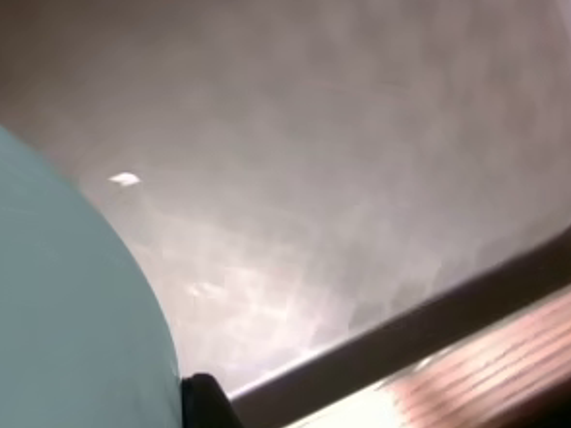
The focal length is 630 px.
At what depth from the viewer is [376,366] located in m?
0.244

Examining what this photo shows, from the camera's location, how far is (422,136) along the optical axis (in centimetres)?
23.0

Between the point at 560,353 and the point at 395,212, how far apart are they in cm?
9.7

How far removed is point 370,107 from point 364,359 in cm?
9.4

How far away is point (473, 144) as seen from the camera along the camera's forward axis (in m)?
0.235

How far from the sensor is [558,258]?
254 mm

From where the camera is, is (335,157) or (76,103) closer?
(76,103)

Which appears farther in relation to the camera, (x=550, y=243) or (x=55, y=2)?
(x=550, y=243)

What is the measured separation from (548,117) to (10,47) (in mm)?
185

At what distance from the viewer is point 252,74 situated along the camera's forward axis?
0.208 m

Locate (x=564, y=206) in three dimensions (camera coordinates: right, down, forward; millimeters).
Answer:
(99, -3, 251)

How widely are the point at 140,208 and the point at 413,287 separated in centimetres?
10.6

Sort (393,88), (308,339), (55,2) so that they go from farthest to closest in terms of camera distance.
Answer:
(308,339) > (393,88) > (55,2)

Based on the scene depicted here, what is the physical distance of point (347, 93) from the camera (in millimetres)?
218

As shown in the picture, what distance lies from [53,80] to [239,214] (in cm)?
7.8

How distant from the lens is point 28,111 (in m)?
0.195

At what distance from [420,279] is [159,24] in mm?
134

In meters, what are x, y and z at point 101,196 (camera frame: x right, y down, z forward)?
(-0.063, -0.006, 0.210)

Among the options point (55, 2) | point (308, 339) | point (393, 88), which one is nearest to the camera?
point (55, 2)

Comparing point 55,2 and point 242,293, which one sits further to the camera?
point 242,293

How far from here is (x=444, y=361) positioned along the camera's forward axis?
0.873 feet

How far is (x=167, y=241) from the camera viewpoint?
221 millimetres

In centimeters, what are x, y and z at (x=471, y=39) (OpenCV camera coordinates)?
(6.1, -5.9, 22.2)
